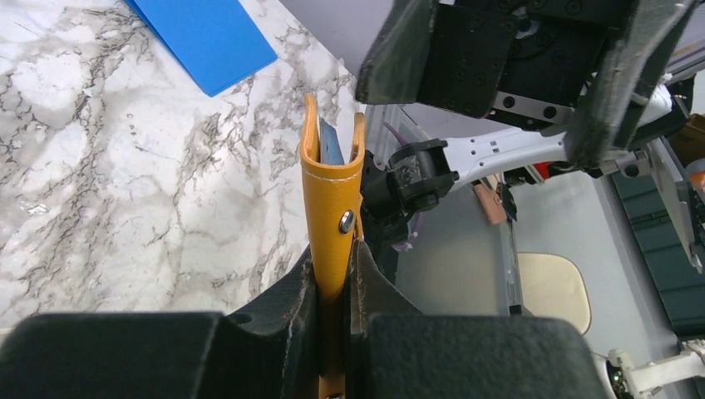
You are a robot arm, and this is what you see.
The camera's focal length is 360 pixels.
Operator: Tell me how far it is between point <177, 17> and point <135, 79>.
A. 0.071m
B. 0.172m
C. 0.111m
D. 0.046m
Robot: C
Operator: Tell me how far it is between point <173, 273> and point <69, 366>.
A. 0.477m
B. 0.331m
Robot: B
Operator: Tell me how far it is between point <221, 278> and point <433, 287>.
A. 0.187m
B. 0.381m
C. 0.267m
Robot: B
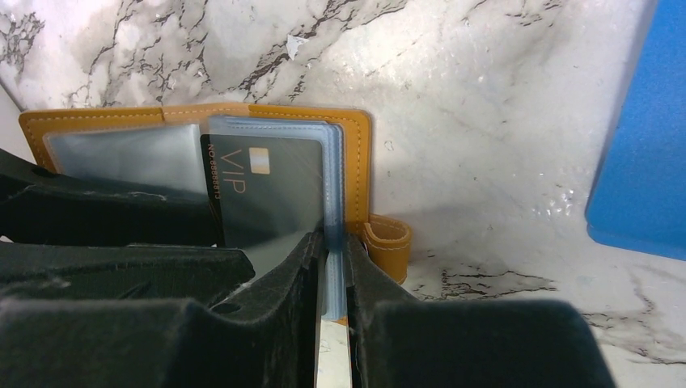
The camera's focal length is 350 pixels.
Operator: Tell me how far it is between point <409, 182> and point <24, 43>.
A. 0.137m
B. 0.276m
C. 0.068m
D. 0.034m
Robot: B
Operator: Tell me how far it is between point <300, 328> and point <189, 141>.
A. 0.150m
B. 0.105m
C. 0.214m
D. 0.305m
Robot: B
Operator: Tell me how far it is between point <311, 296> and point <47, 135>.
A. 0.085m
B. 0.341m
C. 0.135m
D. 0.215m
Robot: C
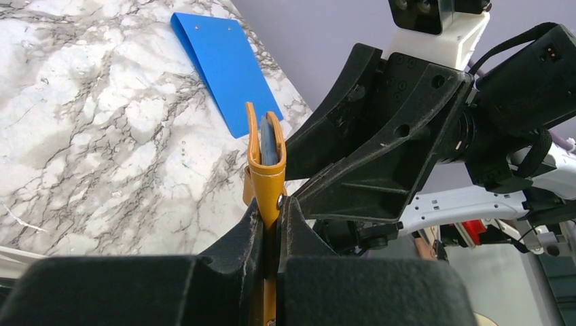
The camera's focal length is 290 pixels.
Operator: Tell me how far it is between point <441, 139> and point <360, 53>.
A. 0.009m
B. 0.019m
C. 0.040m
D. 0.082m
Robot: D
Operator: Tell me how far it is between point <225, 107> and point <111, 114>.
A. 0.656m
B. 0.351m
C. 0.187m
D. 0.100m
Robot: C
Operator: Tell me how far it is between point <366, 66> and point <24, 43>.
A. 0.218m
B. 0.369m
Robot: B
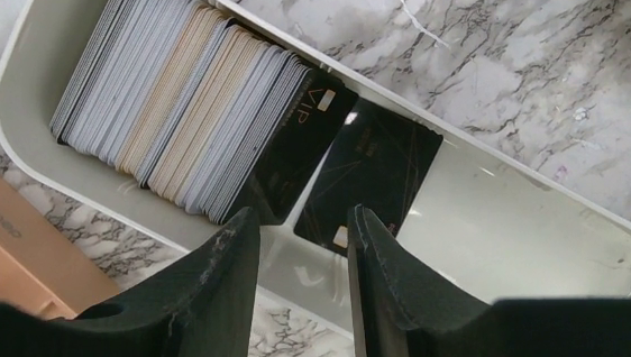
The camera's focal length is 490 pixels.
Operator: Tell me how far it is between point <424, 285> and point <430, 0>.
A. 0.048m
B. 0.099m
C. 0.023m
D. 0.207m
Robot: D
Operator: Tell me how far it is between point <610, 87> and point <210, 272>.
A. 0.120m
B. 0.531m
C. 0.253m
D. 0.057m
Robot: C
Operator: Tell me how far it is between point <195, 135> and point <428, 282>.
A. 0.072m
B. 0.746m
C. 0.343m
D. 0.158m
Robot: D
